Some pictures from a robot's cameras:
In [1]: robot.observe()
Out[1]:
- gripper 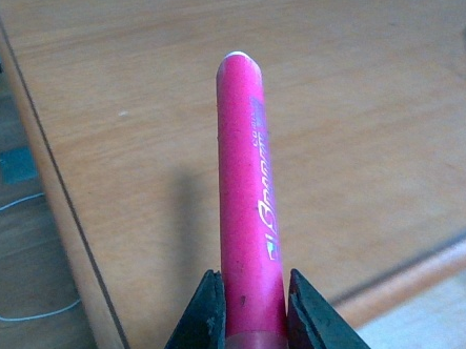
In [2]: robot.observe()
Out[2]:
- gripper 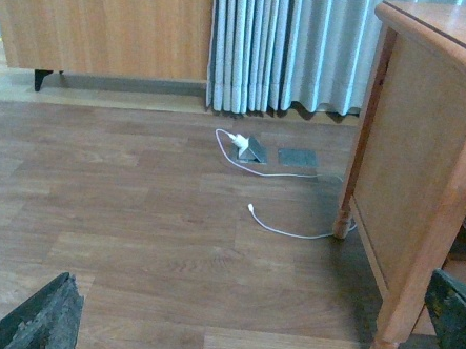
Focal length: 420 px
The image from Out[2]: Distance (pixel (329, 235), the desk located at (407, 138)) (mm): 445
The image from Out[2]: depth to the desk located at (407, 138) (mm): 641
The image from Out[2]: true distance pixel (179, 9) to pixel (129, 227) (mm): 915
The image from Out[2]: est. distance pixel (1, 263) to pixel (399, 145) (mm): 810
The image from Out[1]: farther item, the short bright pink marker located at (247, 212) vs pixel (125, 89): pixel (125, 89)
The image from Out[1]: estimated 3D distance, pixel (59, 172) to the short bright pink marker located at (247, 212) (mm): 148
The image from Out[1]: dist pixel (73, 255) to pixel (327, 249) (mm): 118
